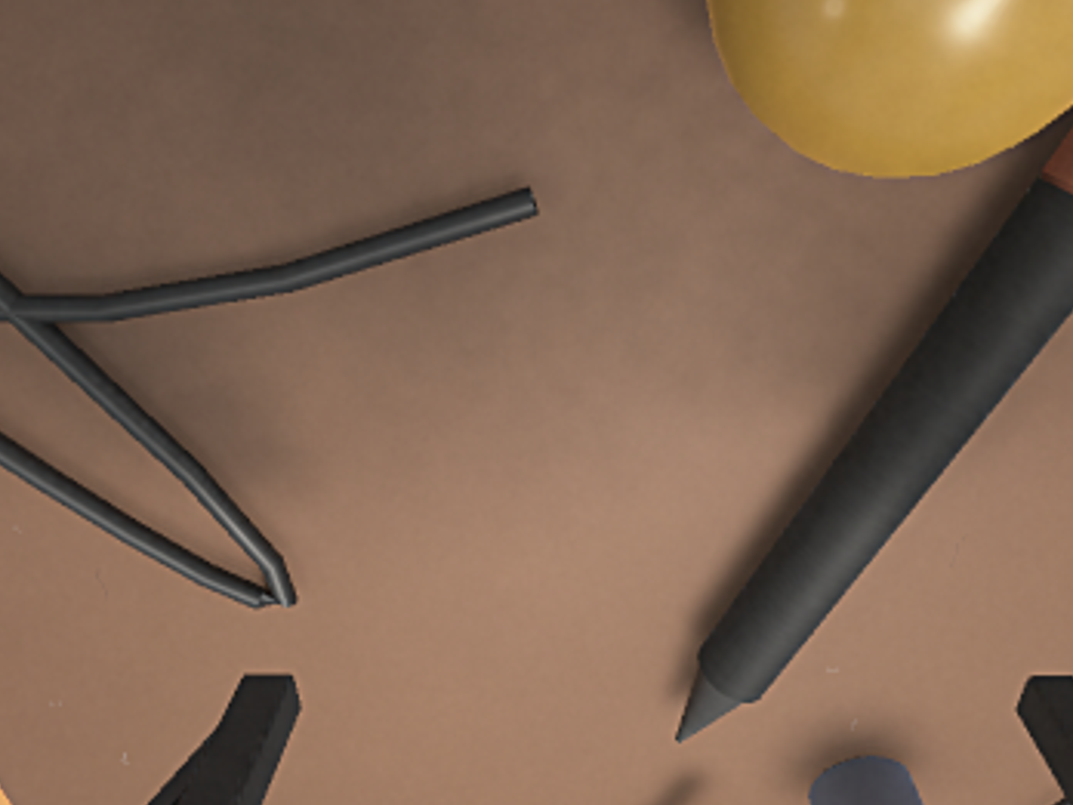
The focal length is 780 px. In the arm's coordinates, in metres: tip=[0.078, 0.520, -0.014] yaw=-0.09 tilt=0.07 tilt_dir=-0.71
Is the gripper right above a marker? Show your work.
Marker: at (951, 383)
Where the gripper would land: (634, 521)
Error right in the picture ≈ 0.047 m
Error up in the picture ≈ 0.036 m
Picture right, in the arm's axes = (cos(yaw), sin(yaw)) = (cos(-0.09), sin(-0.09)) = (0.996, -0.090)
Picture up, in the arm's axes = (-sin(yaw), cos(yaw)) = (0.090, 0.996)
Move = error right × picture right + error up × picture up = 0.047 × (0.996, -0.090) + 0.036 × (0.090, 0.996) = (0.050, 0.032) m
Target = tip + move = (0.078, 0.520) + (0.050, 0.032) = (0.128, 0.552) m
Length of the move = √(0.050² + 0.032²) = 0.059 m
Lined up (within 0.02 m)? 0.059 ≥ 0.02, so no
